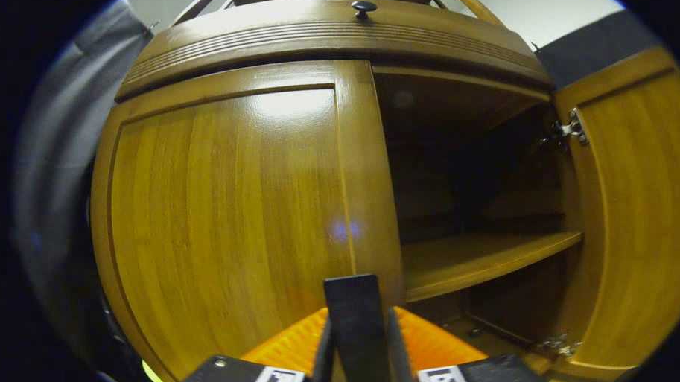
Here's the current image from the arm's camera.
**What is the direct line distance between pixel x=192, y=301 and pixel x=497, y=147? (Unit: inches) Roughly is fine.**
19 inches

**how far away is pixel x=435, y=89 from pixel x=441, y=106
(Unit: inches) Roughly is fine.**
2 inches

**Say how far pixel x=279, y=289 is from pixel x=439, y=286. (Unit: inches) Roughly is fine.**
5 inches

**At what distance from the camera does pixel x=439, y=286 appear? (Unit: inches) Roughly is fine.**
6 inches

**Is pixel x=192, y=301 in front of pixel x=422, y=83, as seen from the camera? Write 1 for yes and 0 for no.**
1

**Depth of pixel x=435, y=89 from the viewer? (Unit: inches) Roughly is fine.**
9 inches

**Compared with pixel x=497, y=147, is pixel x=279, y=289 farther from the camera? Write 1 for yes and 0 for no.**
0

